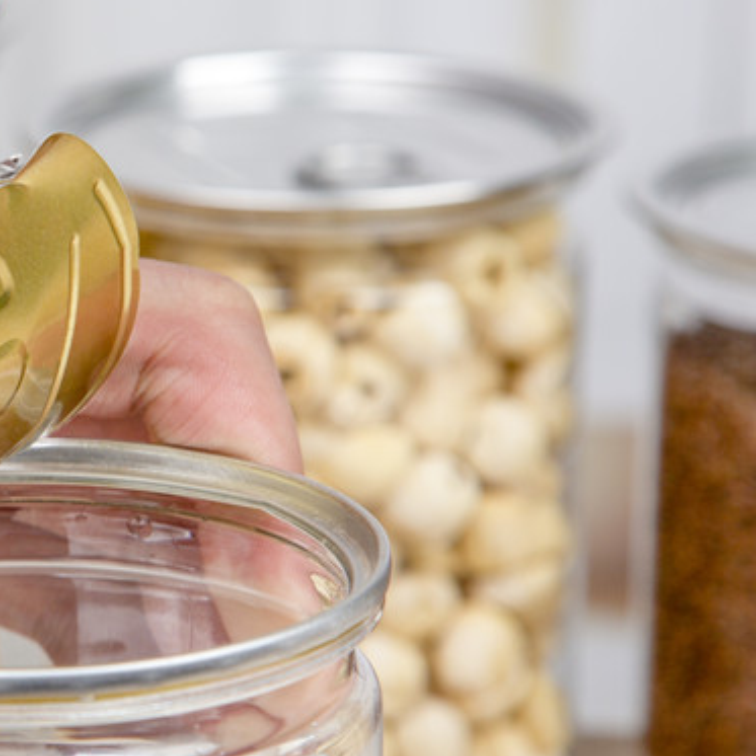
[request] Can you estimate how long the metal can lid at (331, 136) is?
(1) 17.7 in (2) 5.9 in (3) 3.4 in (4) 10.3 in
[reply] 3
